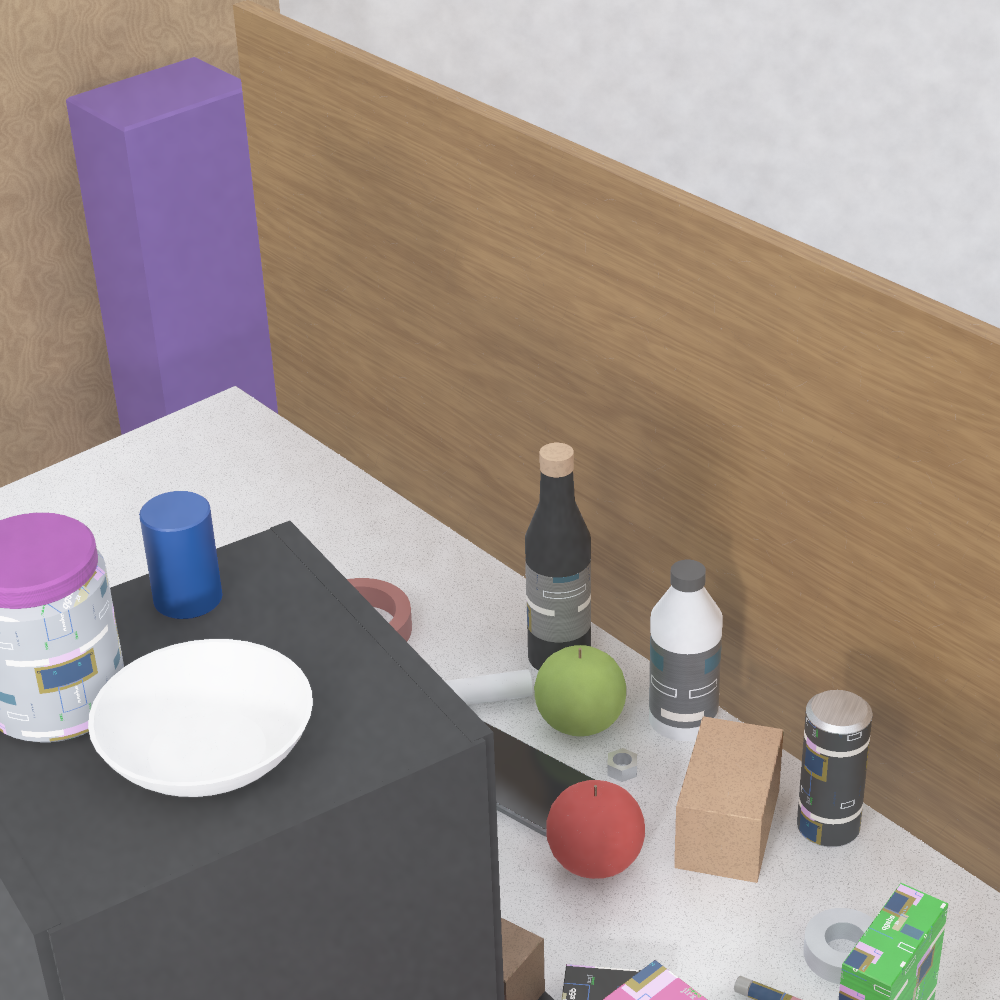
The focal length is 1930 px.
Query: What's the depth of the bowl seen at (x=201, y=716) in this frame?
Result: about 3.8 feet
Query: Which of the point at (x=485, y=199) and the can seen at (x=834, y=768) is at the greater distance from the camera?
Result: the point at (x=485, y=199)
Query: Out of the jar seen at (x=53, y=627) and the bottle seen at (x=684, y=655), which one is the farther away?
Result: the bottle
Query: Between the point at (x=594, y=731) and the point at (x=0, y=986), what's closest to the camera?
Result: the point at (x=0, y=986)
